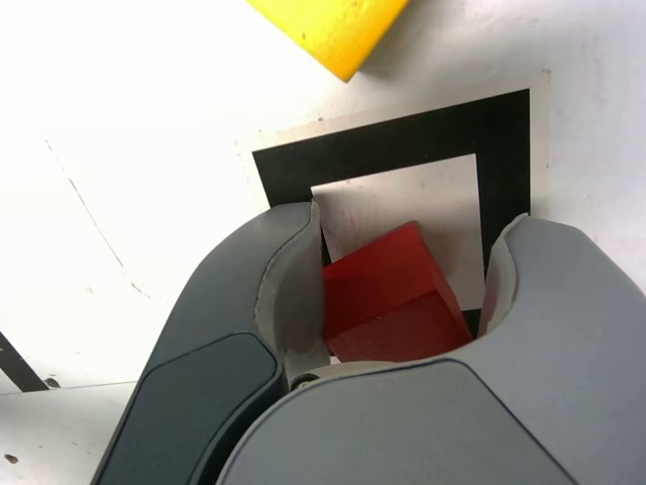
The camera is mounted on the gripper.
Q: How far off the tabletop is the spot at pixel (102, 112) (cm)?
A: 0.0
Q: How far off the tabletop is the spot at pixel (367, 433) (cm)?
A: 10.8
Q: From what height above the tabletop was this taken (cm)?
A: 14.2
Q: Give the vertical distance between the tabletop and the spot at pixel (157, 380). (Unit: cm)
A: 9.7
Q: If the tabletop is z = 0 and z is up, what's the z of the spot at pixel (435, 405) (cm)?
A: 10.4
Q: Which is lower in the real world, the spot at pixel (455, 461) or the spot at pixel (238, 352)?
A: spot at pixel (238, 352)
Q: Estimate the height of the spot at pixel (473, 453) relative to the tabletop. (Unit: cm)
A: 11.1
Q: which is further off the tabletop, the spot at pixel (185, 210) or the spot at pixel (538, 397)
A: spot at pixel (538, 397)
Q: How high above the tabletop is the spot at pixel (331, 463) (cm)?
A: 11.2
